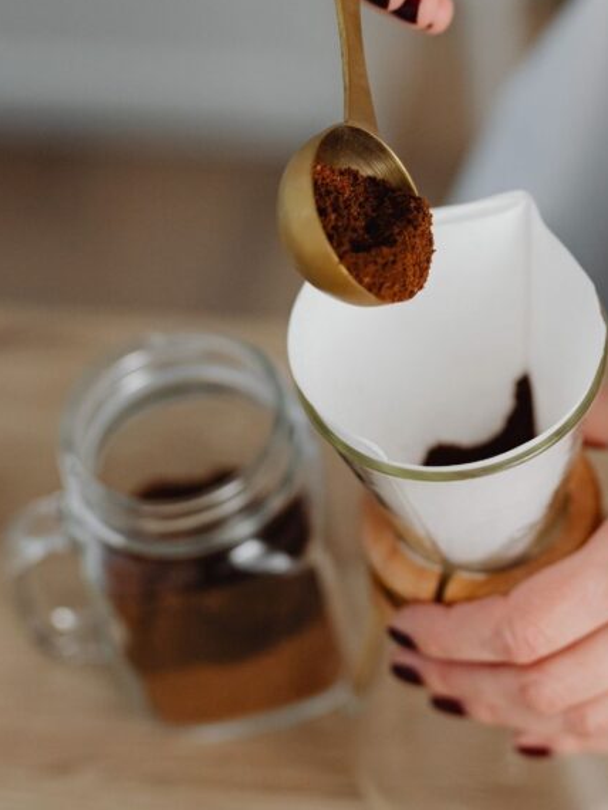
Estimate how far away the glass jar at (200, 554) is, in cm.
54.9
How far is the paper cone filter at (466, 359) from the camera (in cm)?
45.6
